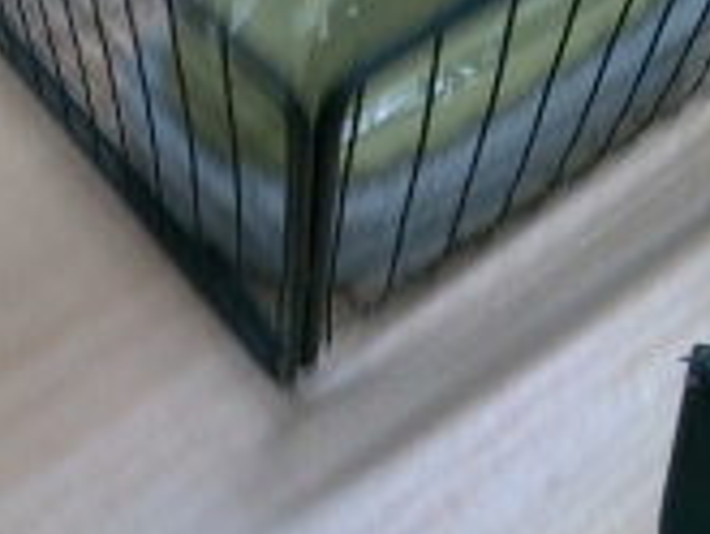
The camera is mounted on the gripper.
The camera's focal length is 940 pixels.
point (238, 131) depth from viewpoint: 6.7 inches
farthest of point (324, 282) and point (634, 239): point (634, 239)
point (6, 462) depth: 6.7 inches
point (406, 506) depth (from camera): 6.8 inches
